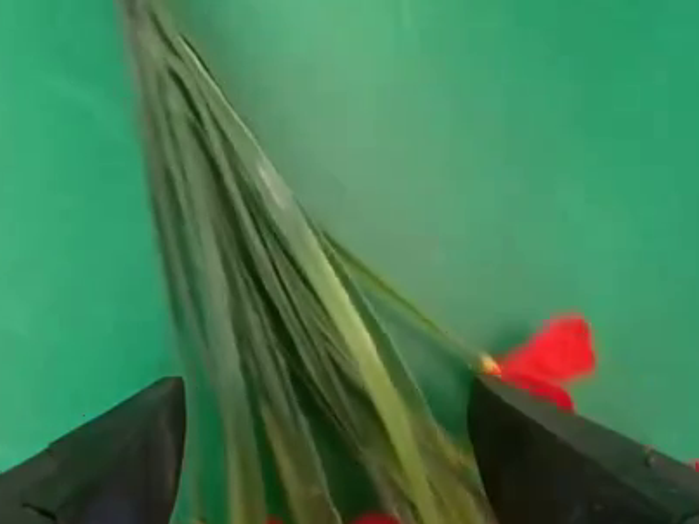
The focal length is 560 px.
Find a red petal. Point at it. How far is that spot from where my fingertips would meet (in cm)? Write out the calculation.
Where the fingertips would meet: at (329, 405), depth ≈ 10.9 cm
Red petal: at (554, 358), depth ≈ 11.8 cm
Forward = object depth - fingertip depth = 11.8 - 10.9 = 0.9 cm
Right of the fingertips ≈ 4.9 cm
Down from the fingertips ≈ -0.8 cm
Total distance = √(forward² + right² + down²) = √(0.9² + 4.9² + (-0.8)²) = 5.0 cm
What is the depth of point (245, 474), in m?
0.118
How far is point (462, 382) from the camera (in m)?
0.119
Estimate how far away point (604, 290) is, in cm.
12.0
